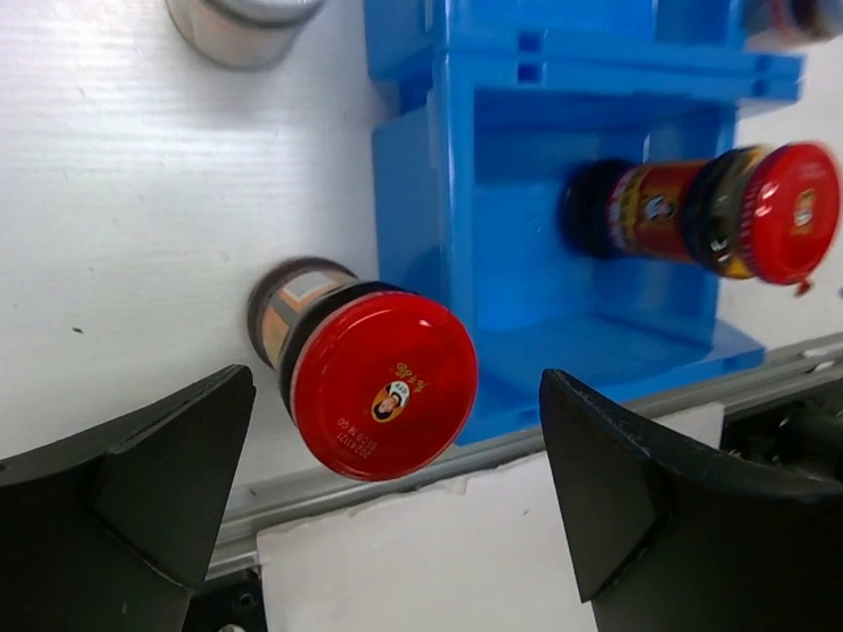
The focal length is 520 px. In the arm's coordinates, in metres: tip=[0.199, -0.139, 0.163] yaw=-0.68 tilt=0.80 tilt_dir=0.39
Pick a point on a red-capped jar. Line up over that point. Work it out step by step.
Red-capped jar: at (382, 385)
Spot straight below the gripper: (370, 363)
Gap right in the picture ≈ 0.005 m
Gap up in the picture ≈ -0.008 m
Picture right, in the arm's axes = (cos(yaw), sin(yaw)) = (cos(-0.68), sin(-0.68)) = (0.778, -0.629)
Picture up, in the arm's axes = (-sin(yaw), cos(yaw)) = (0.629, 0.778)
Move = gap right × picture right + gap up × picture up = 0.005 × (0.778, -0.629) + (-0.008) × (0.629, 0.778) = (-0.001, -0.009) m
Goal = tip + move = (0.199, -0.139) + (-0.001, -0.009) = (0.198, -0.148) m
Distance to move = √((-0.001)² + (-0.009)²) = 0.009 m
Already lined up (within 0.02 m)? 0.009 < 0.02, so yes
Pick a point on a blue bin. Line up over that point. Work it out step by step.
Blue bin: at (553, 79)
Spot straight below the gripper: (370, 363)
Gap right in the picture ≈ 0.086 m
Gap up in the picture ≈ 0.099 m
Picture right, in the arm's axes = (cos(yaw), sin(yaw)) = (cos(-0.68), sin(-0.68)) = (0.778, -0.629)
Picture up, in the arm's axes = (-sin(yaw), cos(yaw)) = (0.629, 0.778)
Move = gap right × picture right + gap up × picture up = 0.086 × (0.778, -0.629) + 0.099 × (0.629, 0.778) = (0.129, 0.023) m
Goal = tip + move = (0.199, -0.139) + (0.129, 0.023) = (0.328, -0.116) m
Distance to move = √(0.129² + 0.023²) = 0.131 m
Already lined up (within 0.02 m)? 0.131 ≥ 0.02, so no
